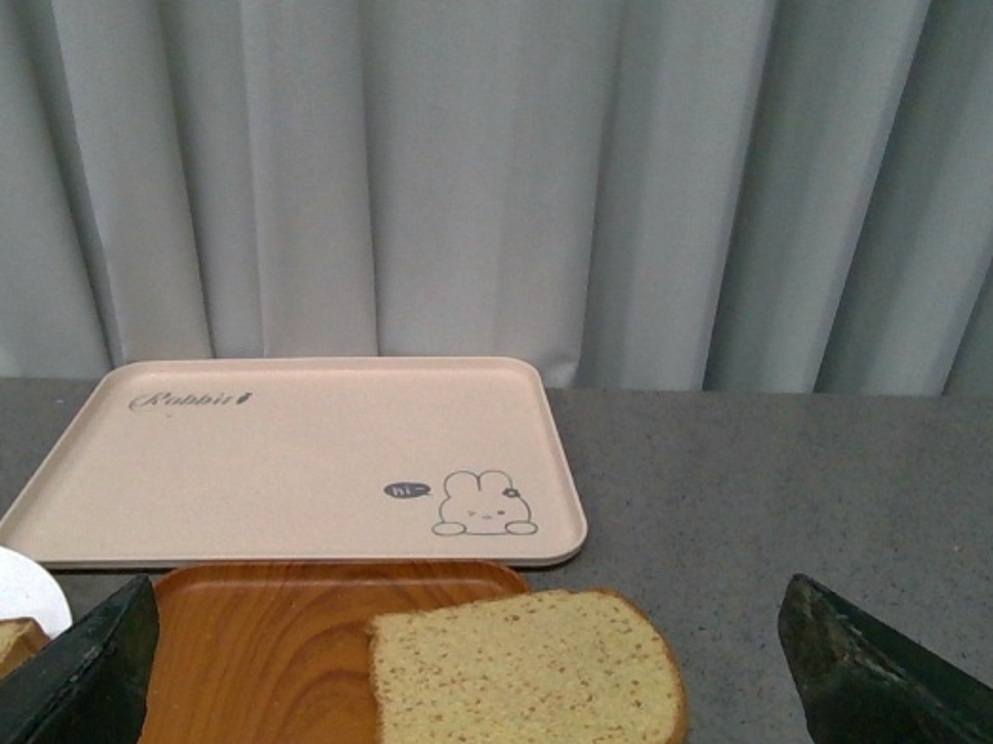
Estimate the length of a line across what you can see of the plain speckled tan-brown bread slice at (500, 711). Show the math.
Real span ≈ 13.9 cm
Endpoints: (379, 730), (681, 685)
Apparent span = √((681 - 379)² + (730 - 685)²) = 305 px
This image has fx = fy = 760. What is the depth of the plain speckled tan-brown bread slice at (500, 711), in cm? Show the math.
Depth = focal length · real span / apparent span = 760 · 13.9 / 305 = 34.6 cm
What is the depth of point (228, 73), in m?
0.553
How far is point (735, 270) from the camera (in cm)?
63.9
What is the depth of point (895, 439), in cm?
58.6
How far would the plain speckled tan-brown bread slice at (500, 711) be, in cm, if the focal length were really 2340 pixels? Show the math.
Depth = focal length · real span / apparent span = 2340 · 13.9 / 305 = 106.6 cm
